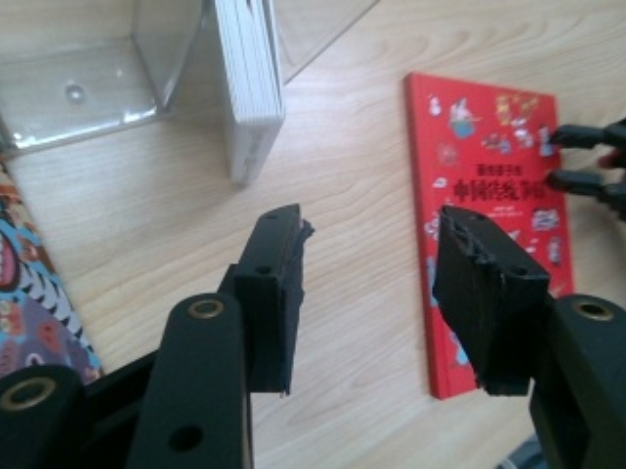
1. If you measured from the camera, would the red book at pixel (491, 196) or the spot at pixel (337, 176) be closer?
the spot at pixel (337, 176)
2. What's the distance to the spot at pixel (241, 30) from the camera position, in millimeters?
around 130mm
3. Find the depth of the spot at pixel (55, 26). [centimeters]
around 22.5cm
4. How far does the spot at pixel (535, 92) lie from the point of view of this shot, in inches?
around 15.0in
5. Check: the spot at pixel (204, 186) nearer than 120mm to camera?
no
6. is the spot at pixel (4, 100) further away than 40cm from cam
no
